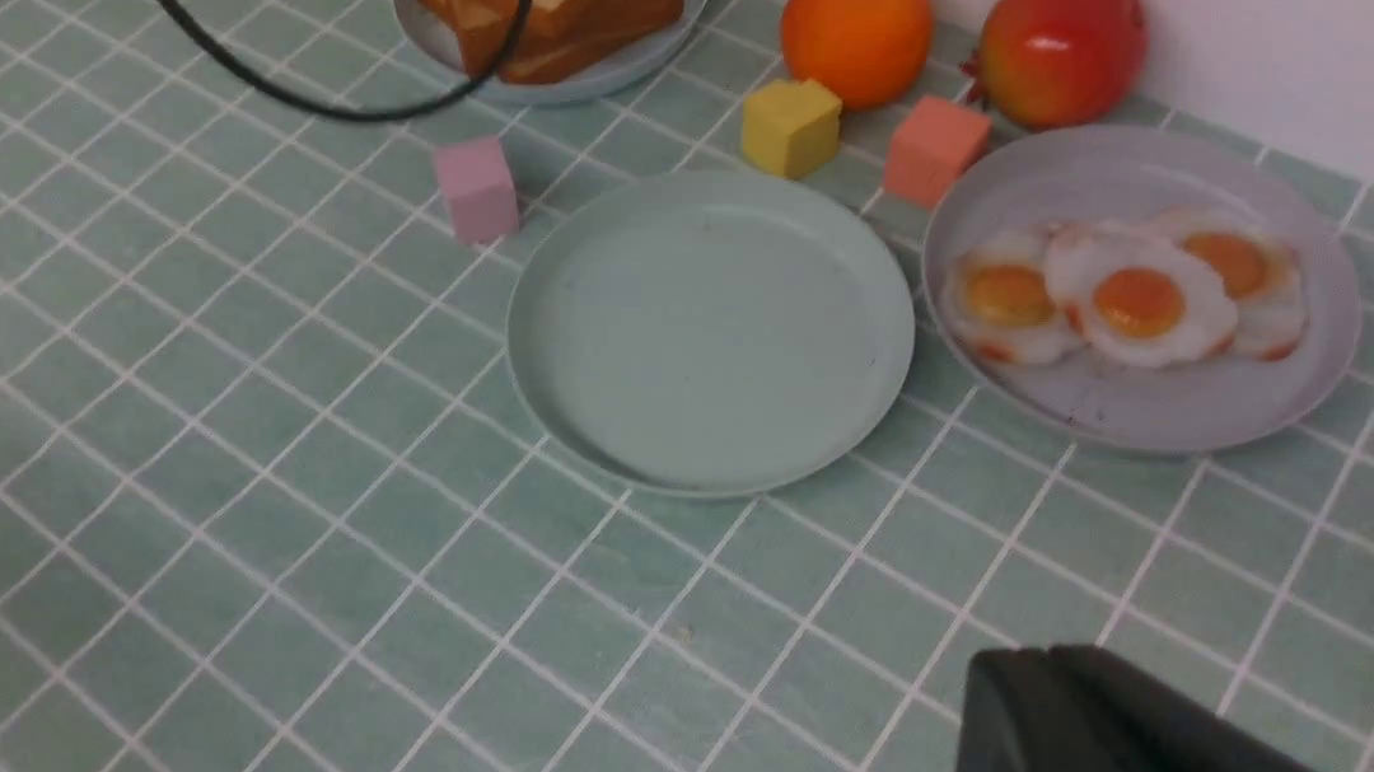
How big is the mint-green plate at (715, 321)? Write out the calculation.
Real size: about 18.5 cm
Edge pixels: (508, 334), (912, 334)
Apparent size = 912 - 508 = 404 px
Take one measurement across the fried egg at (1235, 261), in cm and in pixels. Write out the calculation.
Real size: about 8.2 cm
Edge pixels: (1199, 207), (1294, 347)
Apparent size = sqrt((1294 - 1199)^2 + (347 - 207)^2) = 169 px
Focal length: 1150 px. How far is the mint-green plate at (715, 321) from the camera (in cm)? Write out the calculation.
Distance = focal length * real size / apparent size = 1150 * 18.5 / 404 = 52.7 cm
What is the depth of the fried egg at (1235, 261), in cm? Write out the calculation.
Distance = focal length * real size / apparent size = 1150 * 8.2 / 169 = 55.8 cm
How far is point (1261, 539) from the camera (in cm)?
47.0
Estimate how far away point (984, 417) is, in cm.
51.2
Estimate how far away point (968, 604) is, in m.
0.467
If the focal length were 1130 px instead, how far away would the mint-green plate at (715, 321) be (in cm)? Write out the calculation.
Distance = focal length * real size / apparent size = 1130 * 18.5 / 404 = 51.7 cm
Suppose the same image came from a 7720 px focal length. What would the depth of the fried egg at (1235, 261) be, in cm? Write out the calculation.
Distance = focal length * real size / apparent size = 7720 * 8.2 / 169 = 374.6 cm
